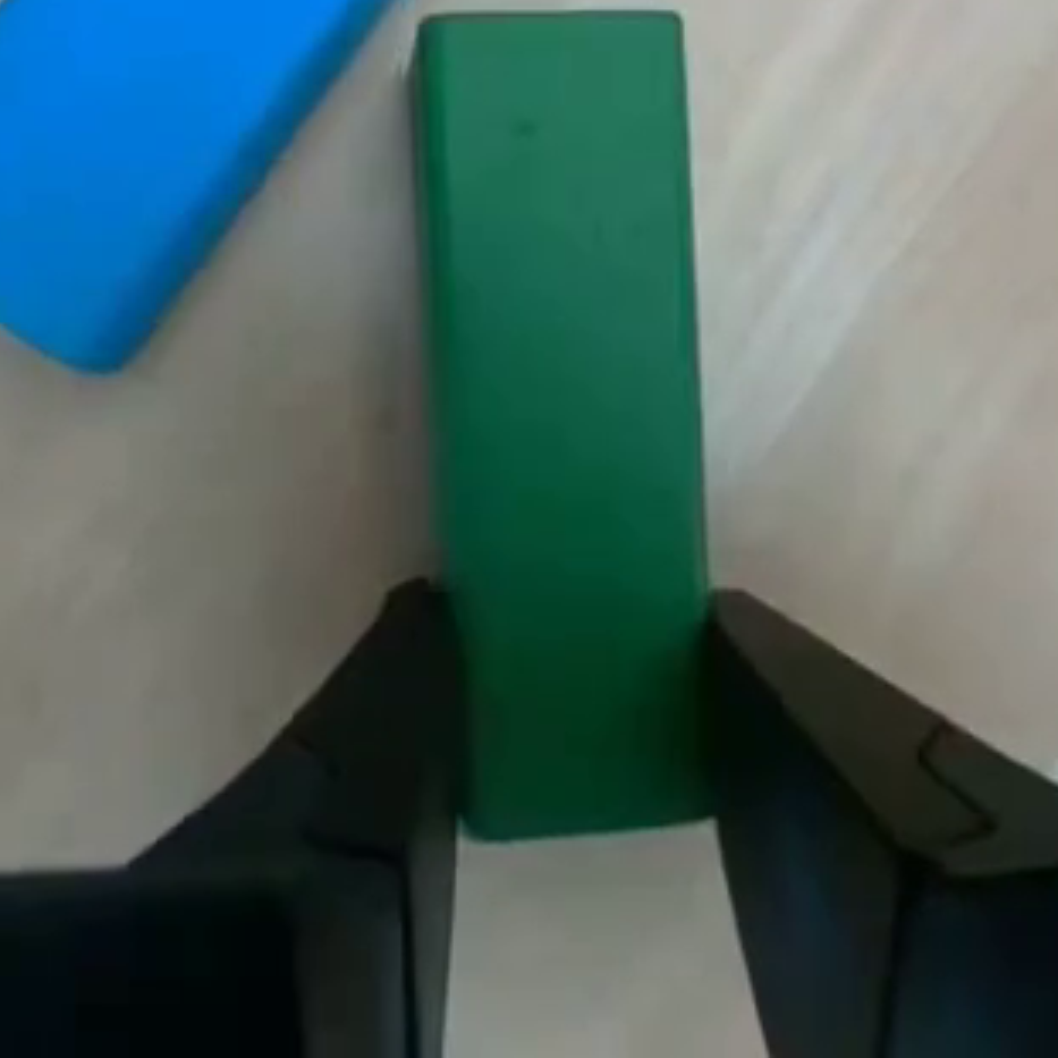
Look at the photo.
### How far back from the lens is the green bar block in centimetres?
Around 9.5 cm.

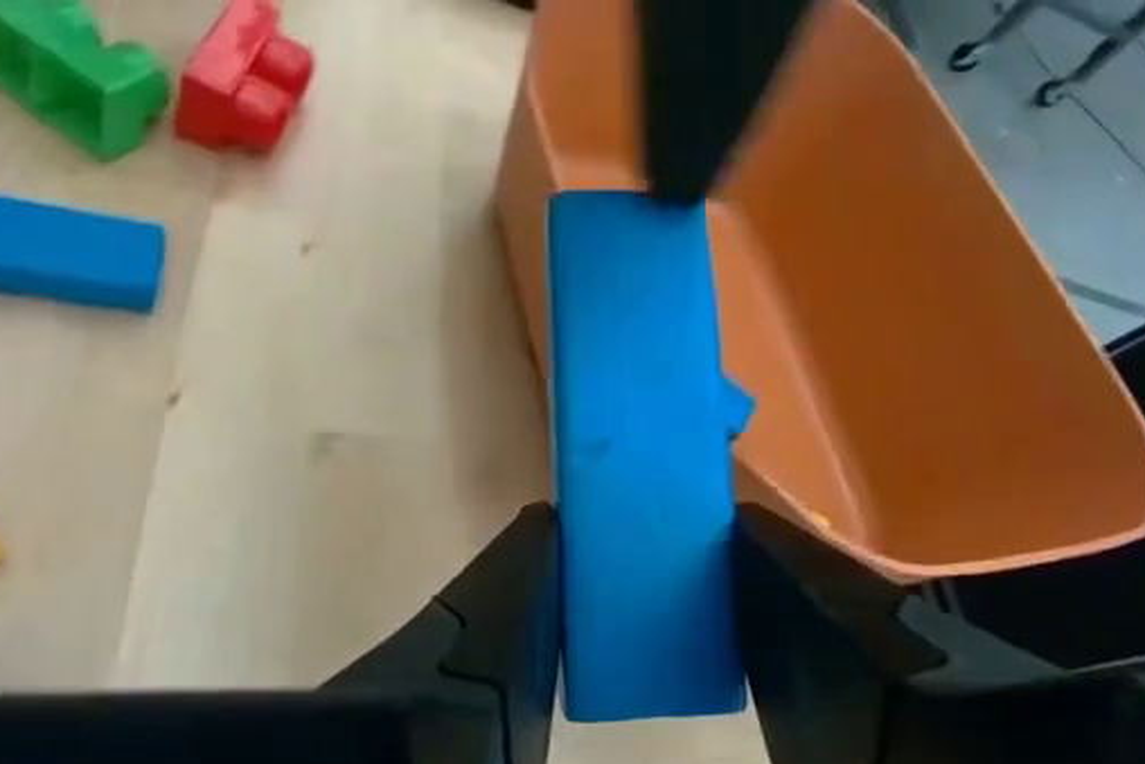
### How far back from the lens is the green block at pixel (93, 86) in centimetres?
Around 25.5 cm.

